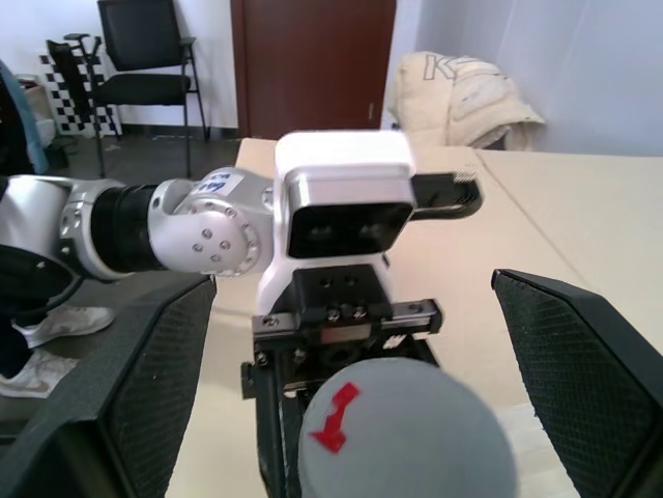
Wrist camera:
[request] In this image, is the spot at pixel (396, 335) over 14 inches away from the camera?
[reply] No
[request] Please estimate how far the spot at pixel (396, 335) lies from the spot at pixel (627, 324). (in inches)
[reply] 3.4
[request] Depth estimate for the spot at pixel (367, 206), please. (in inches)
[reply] 4.8
